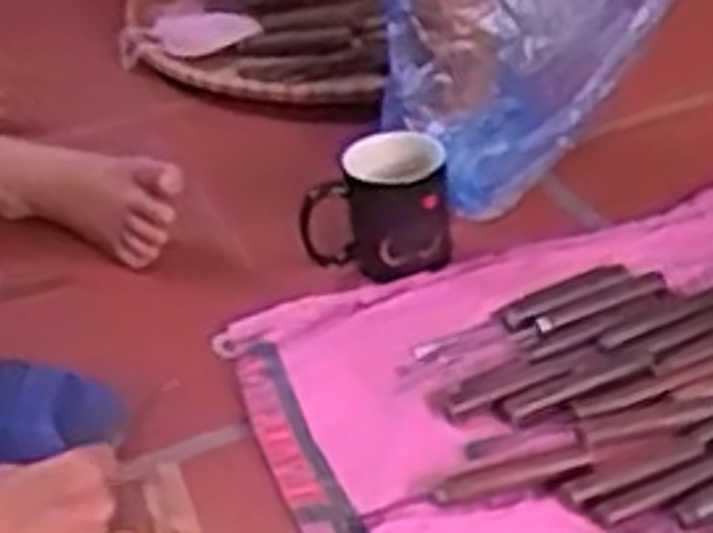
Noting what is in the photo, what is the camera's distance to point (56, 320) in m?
1.208

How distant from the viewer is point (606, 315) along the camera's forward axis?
3.684 ft

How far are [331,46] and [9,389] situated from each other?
531 mm

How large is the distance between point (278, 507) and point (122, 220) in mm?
297

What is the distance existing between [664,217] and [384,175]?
0.225m

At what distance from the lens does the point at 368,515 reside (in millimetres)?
982

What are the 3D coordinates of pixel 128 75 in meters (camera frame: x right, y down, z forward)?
(-0.202, -0.171, 1.446)

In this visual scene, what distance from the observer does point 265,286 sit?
1.190 metres

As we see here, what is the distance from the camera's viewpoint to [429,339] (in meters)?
1.121

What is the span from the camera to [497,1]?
1.193 meters

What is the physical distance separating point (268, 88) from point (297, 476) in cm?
48.2

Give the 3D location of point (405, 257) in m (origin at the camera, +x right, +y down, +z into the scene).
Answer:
(0.037, -0.007, 1.179)

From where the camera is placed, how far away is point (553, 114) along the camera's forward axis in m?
1.221

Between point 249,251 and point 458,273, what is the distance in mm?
159

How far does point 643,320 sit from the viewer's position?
1.115 m

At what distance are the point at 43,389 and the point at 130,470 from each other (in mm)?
81

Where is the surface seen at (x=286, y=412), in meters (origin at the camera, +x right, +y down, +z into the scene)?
(-0.045, 0.097, 1.061)

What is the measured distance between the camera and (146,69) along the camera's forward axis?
143.8 cm
